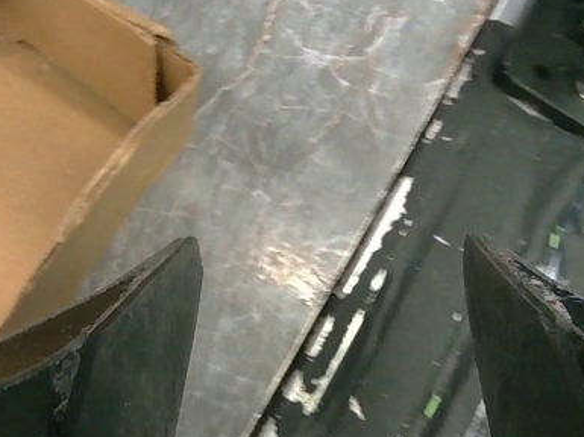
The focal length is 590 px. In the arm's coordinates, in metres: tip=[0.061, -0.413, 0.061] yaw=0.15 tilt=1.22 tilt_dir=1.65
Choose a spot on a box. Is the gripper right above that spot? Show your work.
Box: pixel (2, 149)
Where the gripper would land: (299, 281)
Gap right in the picture ≈ -0.094 m
Gap up in the picture ≈ 0.039 m
Picture right, in the arm's axes = (cos(yaw), sin(yaw)) = (cos(0.15), sin(0.15)) = (0.989, 0.149)
Picture up, in the arm's axes = (-sin(yaw), cos(yaw)) = (-0.149, 0.989)
Move = gap right · picture right + gap up · picture up = -0.094 · (0.989, 0.149) + 0.039 · (-0.149, 0.989) = (-0.099, 0.025) m
Goal = tip + move = (0.061, -0.413) + (-0.099, 0.025) = (-0.038, -0.388) m
Length of the move = √((-0.099)² + 0.025²) = 0.102 m
Lined up (within 0.02 m)? 0.102 ≥ 0.02, so no
